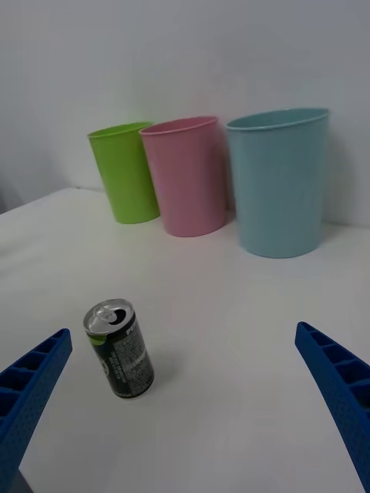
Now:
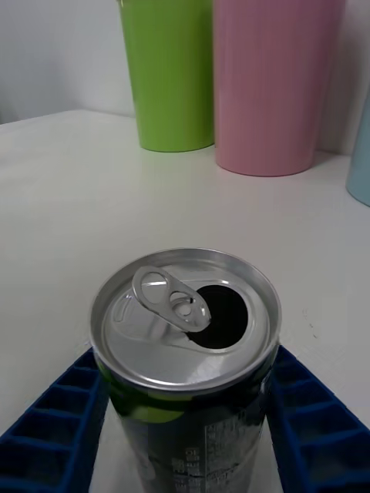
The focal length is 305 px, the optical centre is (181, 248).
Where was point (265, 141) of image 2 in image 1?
[186, 216]
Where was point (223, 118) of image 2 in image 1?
[160, 204]
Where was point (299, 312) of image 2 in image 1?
[187, 318]
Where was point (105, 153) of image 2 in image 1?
[89, 229]
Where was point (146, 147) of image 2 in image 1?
[118, 221]
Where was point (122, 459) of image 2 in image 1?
[102, 384]
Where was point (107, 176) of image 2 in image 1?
[91, 248]
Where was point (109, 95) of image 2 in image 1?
[89, 177]
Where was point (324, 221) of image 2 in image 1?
[217, 265]
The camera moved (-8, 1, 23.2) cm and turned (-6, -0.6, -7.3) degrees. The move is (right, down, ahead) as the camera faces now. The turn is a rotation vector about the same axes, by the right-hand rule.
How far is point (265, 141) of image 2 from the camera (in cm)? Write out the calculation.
Same point in image 1: (186, 216)
Lens distortion: small
Corrected for the turn = (186, 216) rotated by (6, 0.6, 7.3) degrees = (195, 184)
Parallax in x = 195 − 265 = -70 px
Pixels from centre = 195 − 181 = 14 px
Depth = (focal length × move right − pixels from centre × move ahead) ÷ parallax = (305 × (-8) − 14 × 23.2) ÷ (-70) = (-2440 − 324.8) ÷ (-70) = -2764.8 ÷ (-70) = 39.5 cm
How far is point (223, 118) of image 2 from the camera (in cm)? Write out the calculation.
Same point in image 1: (160, 204)
Lens distortion: small
Corrected for the turn = (160, 204) rotated by (6, 0.6, 7.3) degrees = (171, 169)
Parallax in x = 171 − 223 = -52 px
Pixels from centre = 171 − 181 = -10 px
Depth = (focal length × move right − pixels from centre × move ahead) ÷ parallax = (305 × (-8) − (-10) × 23.2) ÷ (-52) = (-2440 − (-232)) ÷ (-52) = -2208 ÷ (-52) = 42.5 cm
